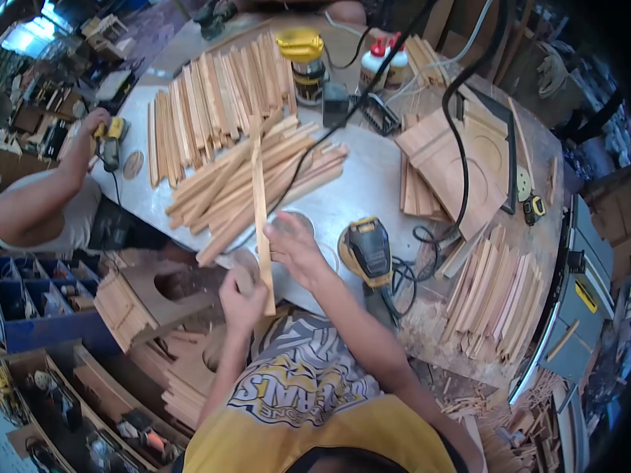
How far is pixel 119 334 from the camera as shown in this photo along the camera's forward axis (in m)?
0.86

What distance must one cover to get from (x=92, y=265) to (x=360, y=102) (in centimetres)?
218.9

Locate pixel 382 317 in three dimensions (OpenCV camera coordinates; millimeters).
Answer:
(149, 171, 493)

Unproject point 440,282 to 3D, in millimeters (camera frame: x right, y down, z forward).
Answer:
(320, 111, 551)

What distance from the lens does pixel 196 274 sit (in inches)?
56.49

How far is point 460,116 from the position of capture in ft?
1.87

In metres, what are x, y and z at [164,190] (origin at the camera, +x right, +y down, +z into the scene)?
(-0.449, -0.147, 0.621)

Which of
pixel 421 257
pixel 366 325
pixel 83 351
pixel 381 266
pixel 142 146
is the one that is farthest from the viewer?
pixel 83 351

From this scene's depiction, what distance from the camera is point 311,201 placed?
0.59m

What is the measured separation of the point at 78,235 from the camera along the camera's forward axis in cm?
52.2

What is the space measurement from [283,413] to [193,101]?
79.2 centimetres

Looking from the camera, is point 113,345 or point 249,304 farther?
point 113,345

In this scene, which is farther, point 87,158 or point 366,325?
point 87,158

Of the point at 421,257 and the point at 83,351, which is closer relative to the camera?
the point at 421,257

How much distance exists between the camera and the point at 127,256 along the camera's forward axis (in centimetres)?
153.5

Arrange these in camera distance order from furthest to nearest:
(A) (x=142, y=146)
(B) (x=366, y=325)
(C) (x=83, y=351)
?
(C) (x=83, y=351)
(A) (x=142, y=146)
(B) (x=366, y=325)

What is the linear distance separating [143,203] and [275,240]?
1.865 feet

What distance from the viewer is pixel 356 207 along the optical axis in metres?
0.58

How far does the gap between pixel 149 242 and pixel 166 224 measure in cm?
34.9

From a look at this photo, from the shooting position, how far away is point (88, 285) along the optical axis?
1.05m

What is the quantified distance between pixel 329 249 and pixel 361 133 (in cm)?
31.6

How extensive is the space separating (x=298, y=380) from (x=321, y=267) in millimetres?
170

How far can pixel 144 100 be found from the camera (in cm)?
64.5
